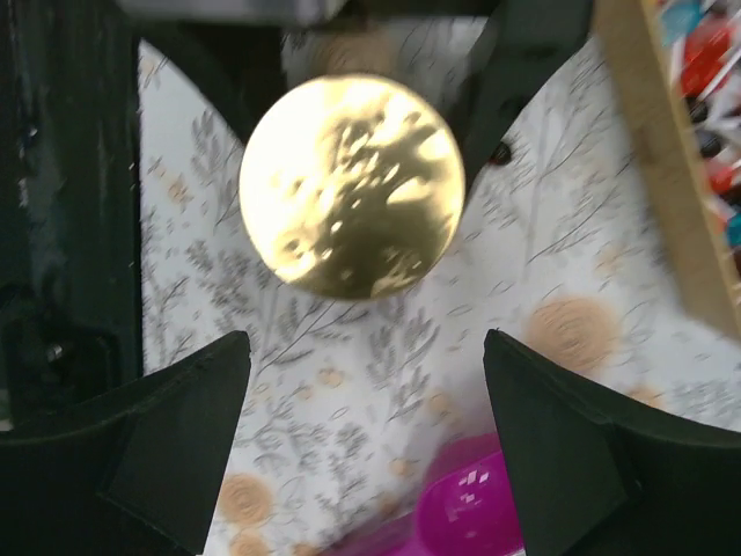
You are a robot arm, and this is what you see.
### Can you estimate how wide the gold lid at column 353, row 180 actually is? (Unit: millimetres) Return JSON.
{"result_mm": 81}

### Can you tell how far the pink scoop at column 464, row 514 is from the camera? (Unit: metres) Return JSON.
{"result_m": 0.237}

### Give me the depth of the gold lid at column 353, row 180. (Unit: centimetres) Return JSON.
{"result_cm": 16.2}

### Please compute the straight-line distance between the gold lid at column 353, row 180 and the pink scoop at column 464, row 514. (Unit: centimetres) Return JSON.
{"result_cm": 18.4}

